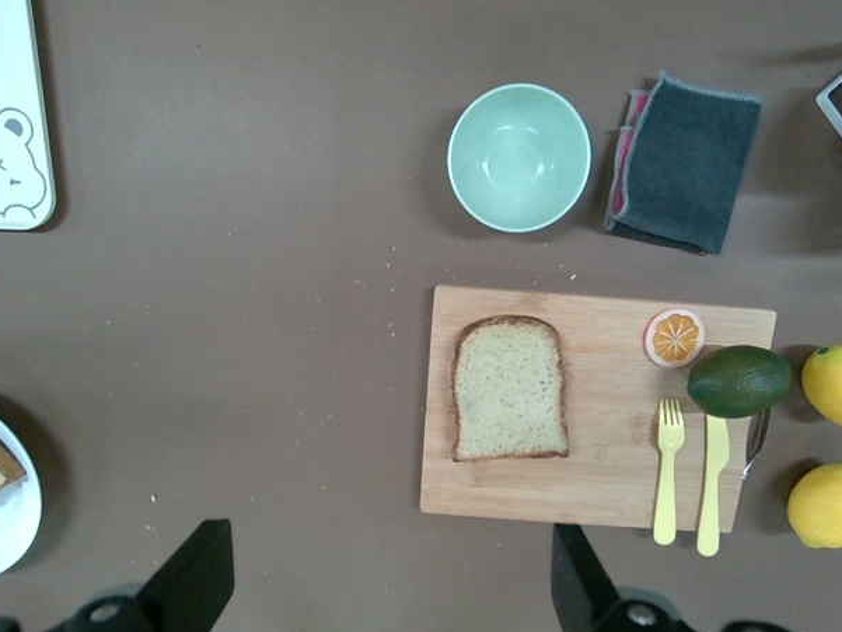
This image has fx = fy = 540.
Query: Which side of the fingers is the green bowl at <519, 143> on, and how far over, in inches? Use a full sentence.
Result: With respect to the gripper tips, the lateral displacement of the green bowl at <519, 143> is 3.6 in right.
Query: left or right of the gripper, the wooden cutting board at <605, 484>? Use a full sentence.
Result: To grasp the wooden cutting board at <605, 484>, the jaws have to slide right.
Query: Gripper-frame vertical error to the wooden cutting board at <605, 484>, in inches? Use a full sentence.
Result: For the arm to point straight at the wooden cutting board at <605, 484>, its up/down shift in gripper coordinates is 5.3 in down.
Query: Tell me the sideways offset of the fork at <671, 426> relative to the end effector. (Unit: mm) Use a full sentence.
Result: Taken left-right from the claw, the fork at <671, 426> is located 247 mm right.
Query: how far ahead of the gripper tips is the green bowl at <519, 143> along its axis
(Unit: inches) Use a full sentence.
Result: For the fingertips to be even with the green bowl at <519, 143>, the arm must advance 13.5 in.
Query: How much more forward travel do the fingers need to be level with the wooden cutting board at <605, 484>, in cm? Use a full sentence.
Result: The forward offset of the wooden cutting board at <605, 484> from the gripper's fingertips along the tool axis is 37.5 cm.
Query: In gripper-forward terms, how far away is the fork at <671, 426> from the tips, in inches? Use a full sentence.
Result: Looking down the gripper's axis, the fingertips are behind the fork at <671, 426> by 14.0 in.
